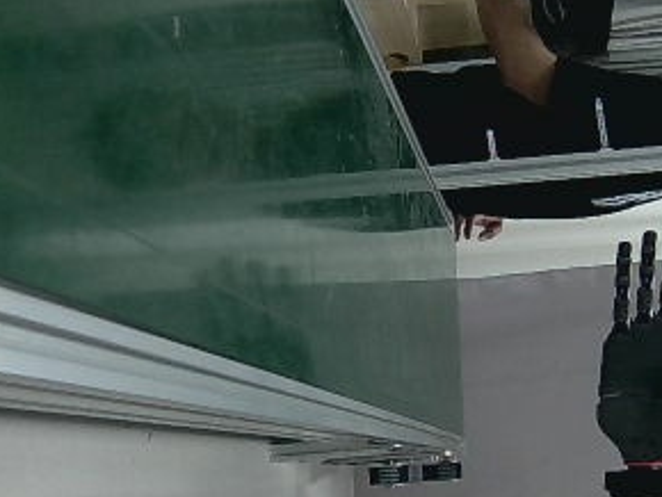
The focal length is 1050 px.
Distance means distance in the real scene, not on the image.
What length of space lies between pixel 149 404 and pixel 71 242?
78 mm

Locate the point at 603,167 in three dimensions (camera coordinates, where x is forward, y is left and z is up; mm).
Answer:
(1580, -413, 123)

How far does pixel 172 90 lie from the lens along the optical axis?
1.132ft

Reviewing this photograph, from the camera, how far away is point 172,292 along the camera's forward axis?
0.330 m

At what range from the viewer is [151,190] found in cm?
32.0

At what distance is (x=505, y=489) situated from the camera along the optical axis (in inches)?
60.70

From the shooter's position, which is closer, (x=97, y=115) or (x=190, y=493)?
(x=97, y=115)

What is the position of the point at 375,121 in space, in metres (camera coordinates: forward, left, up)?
(0.766, -0.033, 0.090)

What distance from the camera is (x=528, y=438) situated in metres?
1.551

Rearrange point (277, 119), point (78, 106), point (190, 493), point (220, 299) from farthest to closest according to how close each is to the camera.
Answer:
1. point (190, 493)
2. point (277, 119)
3. point (220, 299)
4. point (78, 106)

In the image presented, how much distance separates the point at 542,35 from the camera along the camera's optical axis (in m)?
2.045

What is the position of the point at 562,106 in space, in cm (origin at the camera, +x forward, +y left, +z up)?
(178.4, -39.3, 24.2)

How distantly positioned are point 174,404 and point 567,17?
178.2 cm

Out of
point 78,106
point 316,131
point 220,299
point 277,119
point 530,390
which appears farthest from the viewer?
point 530,390

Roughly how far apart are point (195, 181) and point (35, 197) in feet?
0.374

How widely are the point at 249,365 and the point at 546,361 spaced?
4.015ft

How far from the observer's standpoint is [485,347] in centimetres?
159.9

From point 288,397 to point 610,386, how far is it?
817mm

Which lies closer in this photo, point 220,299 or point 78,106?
point 78,106

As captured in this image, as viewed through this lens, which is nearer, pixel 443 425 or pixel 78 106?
pixel 78 106

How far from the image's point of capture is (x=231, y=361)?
0.385 meters

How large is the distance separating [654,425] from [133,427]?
63.0 cm

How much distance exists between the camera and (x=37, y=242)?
249 millimetres
